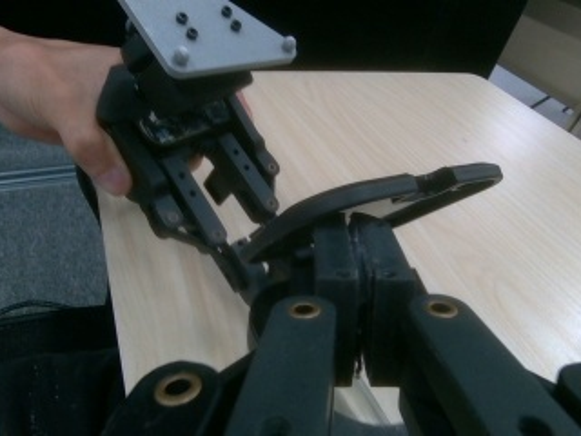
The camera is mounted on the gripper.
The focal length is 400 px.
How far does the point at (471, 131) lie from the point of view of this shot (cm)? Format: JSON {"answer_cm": 47.9}
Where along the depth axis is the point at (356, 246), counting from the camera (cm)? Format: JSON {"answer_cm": 8.8}
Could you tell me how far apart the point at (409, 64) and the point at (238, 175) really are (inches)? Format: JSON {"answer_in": 41.9}
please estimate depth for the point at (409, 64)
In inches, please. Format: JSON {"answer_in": 44.2}
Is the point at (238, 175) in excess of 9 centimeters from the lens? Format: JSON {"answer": true}
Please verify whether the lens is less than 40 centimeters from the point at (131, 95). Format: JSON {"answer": true}
